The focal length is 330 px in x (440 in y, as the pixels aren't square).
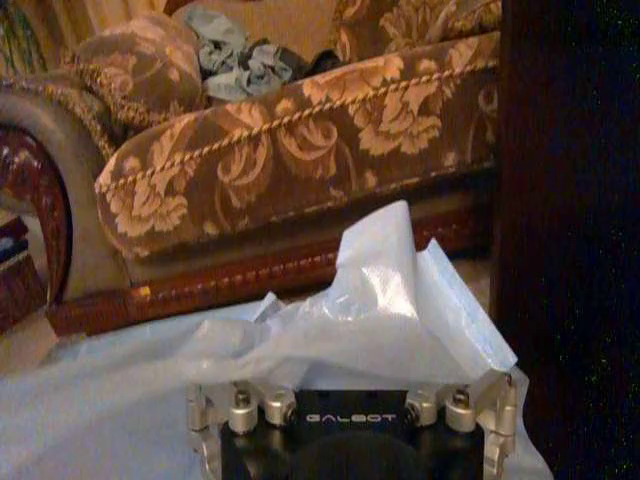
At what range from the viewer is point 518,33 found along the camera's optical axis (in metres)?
0.406

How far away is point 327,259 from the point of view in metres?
0.913

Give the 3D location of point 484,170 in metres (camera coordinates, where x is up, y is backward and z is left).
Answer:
(0.133, -0.754, -0.374)

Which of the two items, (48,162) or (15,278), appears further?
(15,278)

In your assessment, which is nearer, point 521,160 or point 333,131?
point 521,160

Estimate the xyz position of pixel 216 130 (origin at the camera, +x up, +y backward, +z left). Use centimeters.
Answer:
(20.3, -75.4, 25.0)

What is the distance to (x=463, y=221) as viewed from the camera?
0.885 m

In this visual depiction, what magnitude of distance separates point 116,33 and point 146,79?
0.482 feet

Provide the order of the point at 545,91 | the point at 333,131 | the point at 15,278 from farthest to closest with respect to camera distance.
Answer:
the point at 15,278, the point at 333,131, the point at 545,91

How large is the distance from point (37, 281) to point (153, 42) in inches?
35.98

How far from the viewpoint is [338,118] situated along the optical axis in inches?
28.56

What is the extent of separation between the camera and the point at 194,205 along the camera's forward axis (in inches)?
30.33

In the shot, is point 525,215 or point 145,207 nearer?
point 525,215

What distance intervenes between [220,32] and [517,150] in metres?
1.294

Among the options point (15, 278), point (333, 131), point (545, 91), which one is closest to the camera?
point (545, 91)

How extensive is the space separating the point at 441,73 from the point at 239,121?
1.517 feet

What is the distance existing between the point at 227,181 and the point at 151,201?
18.8cm

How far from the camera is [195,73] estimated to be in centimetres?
106.4

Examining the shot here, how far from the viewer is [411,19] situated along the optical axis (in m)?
1.200

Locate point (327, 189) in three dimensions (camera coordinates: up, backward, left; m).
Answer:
(0.100, -0.756, -0.008)

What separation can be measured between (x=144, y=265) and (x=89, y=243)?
0.142 meters

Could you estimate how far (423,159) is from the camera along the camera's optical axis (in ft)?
2.424

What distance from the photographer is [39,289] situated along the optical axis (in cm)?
129.0
